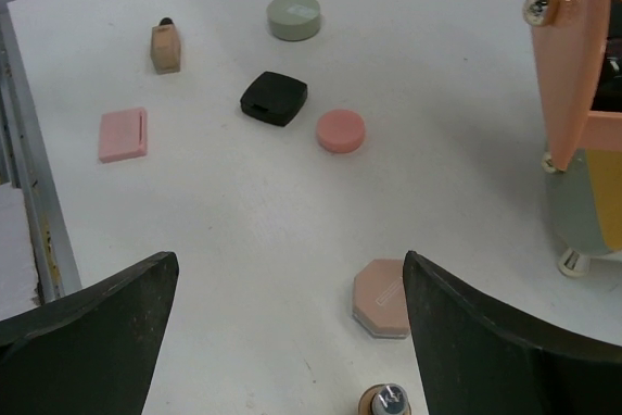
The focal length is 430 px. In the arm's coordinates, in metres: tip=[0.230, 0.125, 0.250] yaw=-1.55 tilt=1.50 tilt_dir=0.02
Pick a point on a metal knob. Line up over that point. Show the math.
Metal knob: at (541, 7)
Going straight down, the gripper lands at: (305, 405)
Gap right in the image: about 0.158 m
Gap up in the image: about 0.199 m
Image right, in the arm's axes = (cos(yaw), sin(yaw)) = (cos(-1.55), sin(-1.55)) = (0.021, -1.000)
Image up, in the arm's axes = (-sin(yaw), cos(yaw)) = (1.000, 0.021)
Move = gap right * image right + gap up * image up = 0.158 * (0.021, -1.000) + 0.199 * (1.000, 0.021) = (0.202, -0.154) m
New position = tip + move = (0.230, 0.125) + (0.202, -0.154) = (0.432, -0.029) m
Distance to move = sqrt(0.202^2 + (-0.154)^2) = 0.254 m
Lined up before moving (within 0.02 m)? 0.254 >= 0.02, so no
